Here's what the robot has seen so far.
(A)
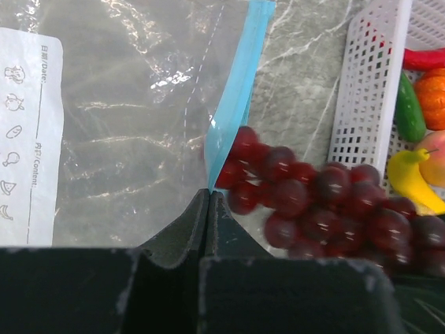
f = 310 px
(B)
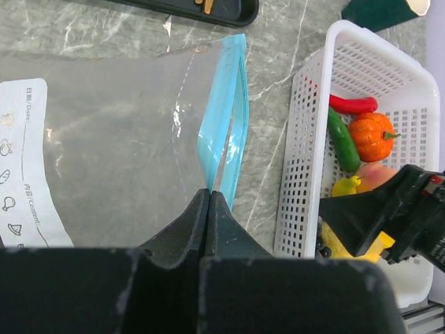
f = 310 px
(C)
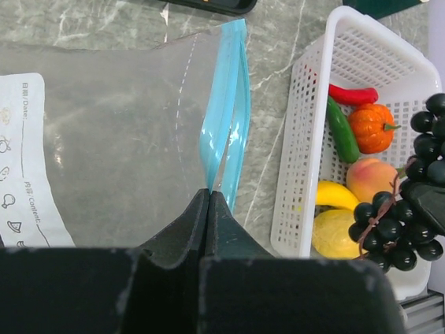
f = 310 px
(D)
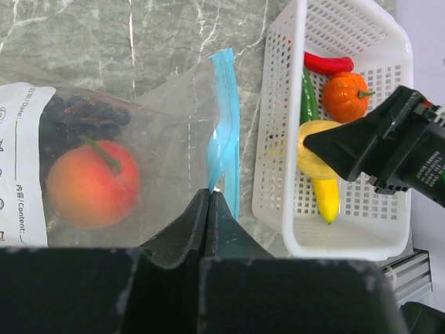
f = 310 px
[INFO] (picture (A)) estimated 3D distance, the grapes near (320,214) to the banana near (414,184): 29.7 centimetres
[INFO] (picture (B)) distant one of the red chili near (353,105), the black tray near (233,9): the red chili
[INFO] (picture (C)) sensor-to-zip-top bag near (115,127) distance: 33.1 centimetres
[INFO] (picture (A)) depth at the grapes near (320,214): 16.1 centimetres
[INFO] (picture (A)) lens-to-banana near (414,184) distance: 38.7 centimetres
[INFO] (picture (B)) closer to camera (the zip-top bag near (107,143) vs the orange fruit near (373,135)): the zip-top bag
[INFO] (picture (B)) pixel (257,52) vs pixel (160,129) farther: pixel (257,52)
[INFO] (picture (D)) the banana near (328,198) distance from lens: 46.4 centimetres
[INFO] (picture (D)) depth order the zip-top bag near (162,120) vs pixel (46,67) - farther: the zip-top bag near (162,120)
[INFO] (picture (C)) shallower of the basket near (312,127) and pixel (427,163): pixel (427,163)
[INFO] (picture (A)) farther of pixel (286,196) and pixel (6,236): pixel (6,236)
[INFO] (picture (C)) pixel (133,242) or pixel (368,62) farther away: pixel (368,62)
